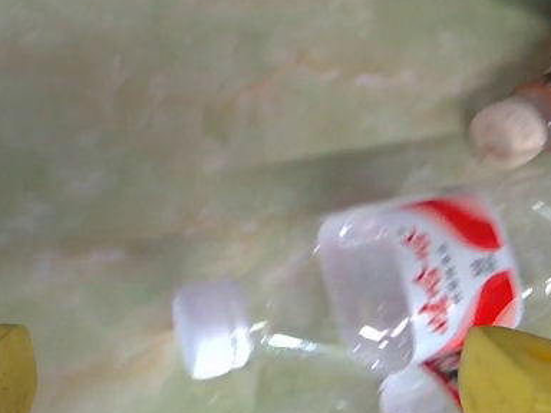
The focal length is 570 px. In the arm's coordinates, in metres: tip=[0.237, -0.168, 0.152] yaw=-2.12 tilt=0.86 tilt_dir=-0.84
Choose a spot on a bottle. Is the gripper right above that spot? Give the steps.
Bottle: at (401, 273)
Going straight down, the gripper lands at: (134, 316)
Offset right in the picture ≈ 0.081 m
Offset up in the picture ≈ 0.015 m
Picture right, in the arm's axes = (cos(yaw), sin(yaw)) = (cos(-2.12), sin(-2.12)) = (-0.522, -0.853)
Picture up, in the arm's axes = (-sin(yaw), cos(yaw)) = (0.853, -0.522)
Move = offset right × picture right + offset up × picture up = 0.081 × (-0.522, -0.853) + 0.015 × (0.853, -0.522) = (-0.029, -0.077) m
Target = tip + move = (0.237, -0.168) + (-0.029, -0.077) = (0.208, -0.245) m
Distance to move = √((-0.029)² + (-0.077)²) = 0.082 m
Lined up (within 0.02 m)? 0.082 ≥ 0.02, so no
